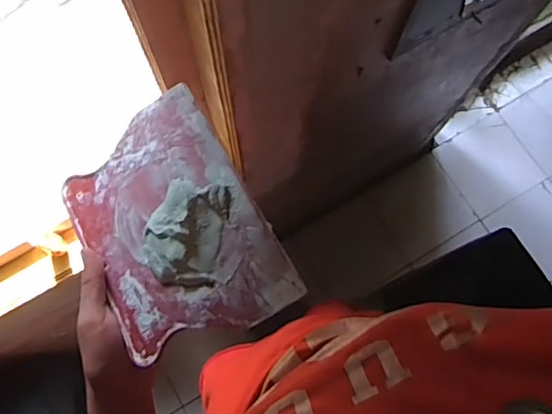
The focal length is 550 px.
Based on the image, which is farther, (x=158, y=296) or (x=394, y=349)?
(x=158, y=296)

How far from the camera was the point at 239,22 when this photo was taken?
1.914ft

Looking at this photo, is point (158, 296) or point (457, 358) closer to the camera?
point (457, 358)

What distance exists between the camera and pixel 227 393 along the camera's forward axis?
0.718 m

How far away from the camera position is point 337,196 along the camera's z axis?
193.2 centimetres

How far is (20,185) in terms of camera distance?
2.025 metres

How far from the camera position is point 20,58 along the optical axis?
6.352 feet

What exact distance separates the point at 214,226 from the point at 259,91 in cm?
37.3

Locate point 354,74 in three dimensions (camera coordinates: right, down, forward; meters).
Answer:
(0.129, -0.216, 0.898)

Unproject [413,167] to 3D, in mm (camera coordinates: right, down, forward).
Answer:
(513, -146, 2057)

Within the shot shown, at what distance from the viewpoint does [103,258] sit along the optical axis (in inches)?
17.48

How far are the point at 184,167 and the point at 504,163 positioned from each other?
1807 millimetres

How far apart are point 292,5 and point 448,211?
1.545 m

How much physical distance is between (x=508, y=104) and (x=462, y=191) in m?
0.405

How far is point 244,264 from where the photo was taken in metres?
0.407

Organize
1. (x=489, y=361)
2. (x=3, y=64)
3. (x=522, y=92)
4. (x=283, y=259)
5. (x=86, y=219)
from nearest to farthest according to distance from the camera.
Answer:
1. (x=489, y=361)
2. (x=283, y=259)
3. (x=86, y=219)
4. (x=3, y=64)
5. (x=522, y=92)

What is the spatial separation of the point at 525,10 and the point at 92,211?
1014 millimetres

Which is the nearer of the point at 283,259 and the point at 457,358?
the point at 457,358

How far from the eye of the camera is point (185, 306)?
0.412 metres

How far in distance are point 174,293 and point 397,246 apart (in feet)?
5.321

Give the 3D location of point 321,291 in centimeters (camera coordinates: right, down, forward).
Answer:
(15.7, 28.9, 188.1)

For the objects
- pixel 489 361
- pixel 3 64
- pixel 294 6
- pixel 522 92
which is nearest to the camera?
pixel 489 361

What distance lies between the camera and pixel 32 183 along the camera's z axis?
2048mm
